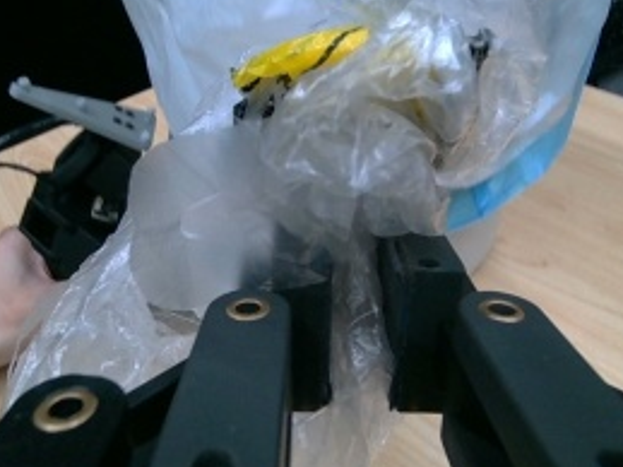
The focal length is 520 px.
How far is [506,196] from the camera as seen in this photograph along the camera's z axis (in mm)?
260

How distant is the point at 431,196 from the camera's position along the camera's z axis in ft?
0.297

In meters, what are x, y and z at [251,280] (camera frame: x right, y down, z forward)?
(-0.010, 0.008, 0.090)

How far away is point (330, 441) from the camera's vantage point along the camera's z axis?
0.318 ft

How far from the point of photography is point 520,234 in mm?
371

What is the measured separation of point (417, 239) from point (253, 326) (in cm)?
3.3

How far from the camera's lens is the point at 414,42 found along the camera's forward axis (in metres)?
0.087

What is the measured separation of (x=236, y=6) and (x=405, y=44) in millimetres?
93

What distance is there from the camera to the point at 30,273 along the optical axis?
29.9cm

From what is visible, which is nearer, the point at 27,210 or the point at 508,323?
the point at 508,323

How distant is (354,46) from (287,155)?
0.073 ft

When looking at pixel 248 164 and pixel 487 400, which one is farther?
pixel 248 164

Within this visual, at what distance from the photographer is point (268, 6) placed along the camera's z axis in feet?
0.517

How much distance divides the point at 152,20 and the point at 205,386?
18.0cm

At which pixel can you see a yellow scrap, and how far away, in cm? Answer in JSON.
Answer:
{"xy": [299, 54], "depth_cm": 8.9}

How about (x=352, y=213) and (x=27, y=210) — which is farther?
(x=27, y=210)

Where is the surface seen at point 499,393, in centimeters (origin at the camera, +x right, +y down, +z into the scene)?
(2.2, 1.8, 6.2)

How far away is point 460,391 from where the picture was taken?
7.7 centimetres
